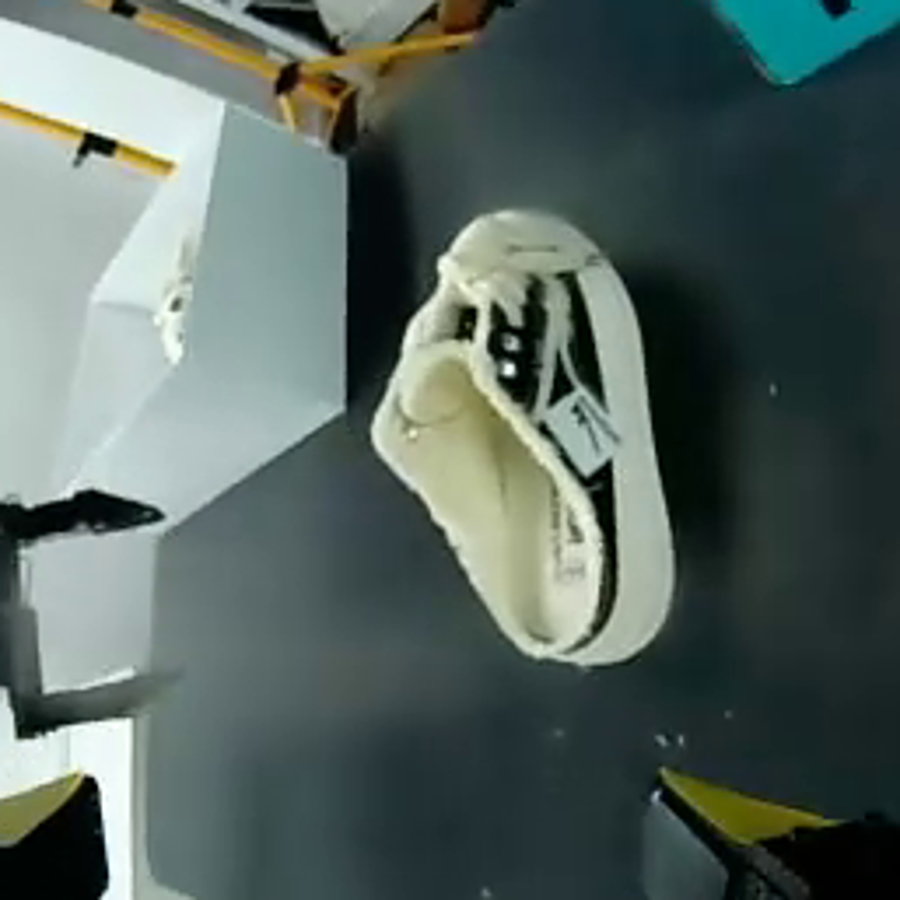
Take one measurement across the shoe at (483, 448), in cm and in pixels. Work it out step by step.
True size ~ 12.6 cm
Opposite edges: (385, 464), (648, 423)
Size in pixels = sqrt((648 - 385)**2 + (464 - 423)**2) = 266 px
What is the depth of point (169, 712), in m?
0.740
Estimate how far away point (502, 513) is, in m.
0.353
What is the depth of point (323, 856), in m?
0.485
